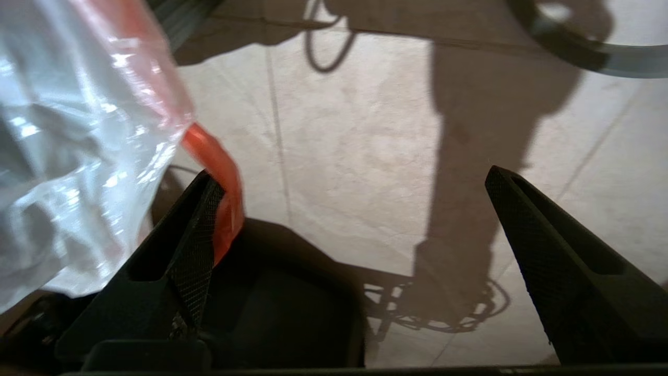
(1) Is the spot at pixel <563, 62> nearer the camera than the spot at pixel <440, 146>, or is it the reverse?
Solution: The spot at pixel <563, 62>
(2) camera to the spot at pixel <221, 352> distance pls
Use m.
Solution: 0.365 m
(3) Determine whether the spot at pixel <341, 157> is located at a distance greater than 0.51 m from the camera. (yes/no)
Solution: No
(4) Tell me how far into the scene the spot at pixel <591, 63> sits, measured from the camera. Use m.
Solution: 0.245 m
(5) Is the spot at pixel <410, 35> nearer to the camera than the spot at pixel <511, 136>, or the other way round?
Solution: The spot at pixel <410, 35>
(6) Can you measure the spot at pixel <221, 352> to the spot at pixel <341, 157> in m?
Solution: 0.249 m
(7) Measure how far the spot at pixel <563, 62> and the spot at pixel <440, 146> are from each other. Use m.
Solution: 0.121 m
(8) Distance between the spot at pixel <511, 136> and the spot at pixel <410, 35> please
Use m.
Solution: 0.135 m
